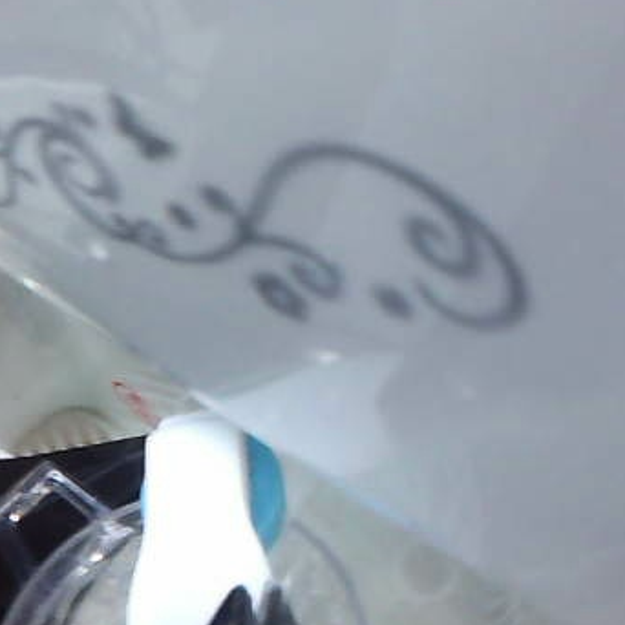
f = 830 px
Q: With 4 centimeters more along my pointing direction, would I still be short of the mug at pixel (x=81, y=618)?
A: Yes
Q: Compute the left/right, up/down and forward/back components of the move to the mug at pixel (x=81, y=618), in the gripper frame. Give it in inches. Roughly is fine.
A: You'd move 2 inches to the left, 4 inches down and 2 inches forward.
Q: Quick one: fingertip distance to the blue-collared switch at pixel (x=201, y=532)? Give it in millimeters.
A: I estimate 22 millimeters.
